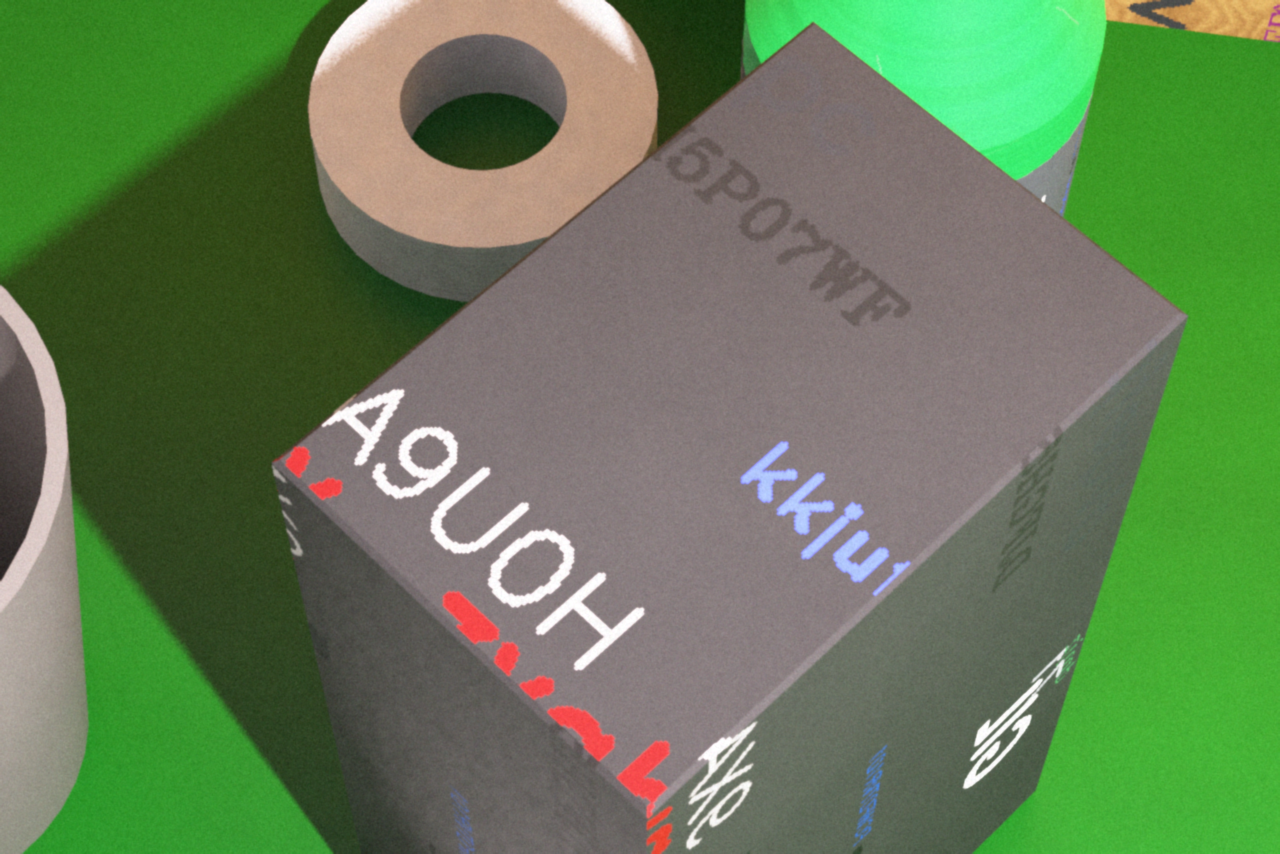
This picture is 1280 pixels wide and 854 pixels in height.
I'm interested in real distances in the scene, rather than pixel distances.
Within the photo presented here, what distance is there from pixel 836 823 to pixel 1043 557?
48mm

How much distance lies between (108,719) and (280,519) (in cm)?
4.8

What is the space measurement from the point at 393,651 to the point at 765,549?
0.173 feet

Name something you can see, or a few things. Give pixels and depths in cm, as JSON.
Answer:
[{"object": "box", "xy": [736, 501], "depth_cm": 34.3}]

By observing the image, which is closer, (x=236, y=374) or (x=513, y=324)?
(x=513, y=324)

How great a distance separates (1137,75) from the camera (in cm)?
56.9

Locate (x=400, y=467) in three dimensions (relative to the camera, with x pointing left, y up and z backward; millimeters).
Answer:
(29, -5, -345)

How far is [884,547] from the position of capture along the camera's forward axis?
0.340m

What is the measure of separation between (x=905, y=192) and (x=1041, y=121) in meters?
0.096

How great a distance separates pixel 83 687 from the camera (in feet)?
1.578

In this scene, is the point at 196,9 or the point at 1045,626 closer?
the point at 1045,626

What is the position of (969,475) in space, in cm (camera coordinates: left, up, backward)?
(-4.0, -0.6, -34.5)

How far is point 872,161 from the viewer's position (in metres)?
0.368

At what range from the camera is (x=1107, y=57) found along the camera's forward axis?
57.1 centimetres

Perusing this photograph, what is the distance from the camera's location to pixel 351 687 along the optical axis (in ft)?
1.282

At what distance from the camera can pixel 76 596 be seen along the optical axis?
17.77 inches

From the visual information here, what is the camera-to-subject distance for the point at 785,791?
0.363 metres

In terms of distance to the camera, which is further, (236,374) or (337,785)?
(236,374)
